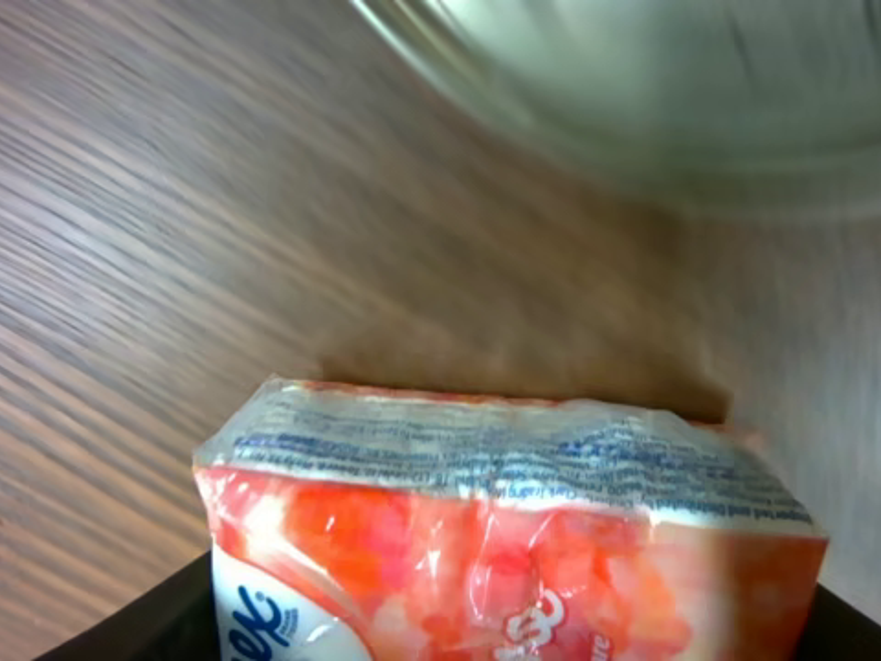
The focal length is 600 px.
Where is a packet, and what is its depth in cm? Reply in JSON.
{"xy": [448, 526], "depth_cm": 6.4}
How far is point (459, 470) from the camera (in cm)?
6.9
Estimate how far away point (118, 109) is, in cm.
8.4
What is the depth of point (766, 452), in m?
0.089
